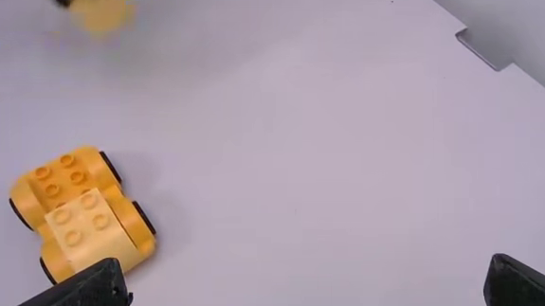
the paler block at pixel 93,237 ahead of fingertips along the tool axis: 9.3 centimetres
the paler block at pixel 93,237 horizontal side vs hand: Left
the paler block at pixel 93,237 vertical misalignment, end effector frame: Down 6.7 centimetres
